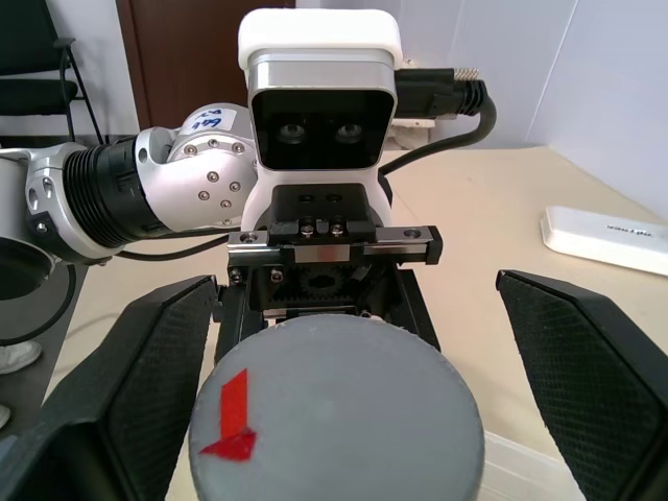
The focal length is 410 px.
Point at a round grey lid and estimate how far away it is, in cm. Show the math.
Pixel: (353, 409)
Edge pixels: (195, 408), (476, 408)
Apparent size = 476 - 195 = 281 px
Actual size ≈ 5.0 cm
Distance from the camera = focal length × actual size / apparent size = 410 × 5.0 / 281 = 7.3 cm
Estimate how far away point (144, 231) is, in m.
0.234
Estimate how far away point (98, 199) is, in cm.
21.7
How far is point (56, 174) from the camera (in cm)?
21.0
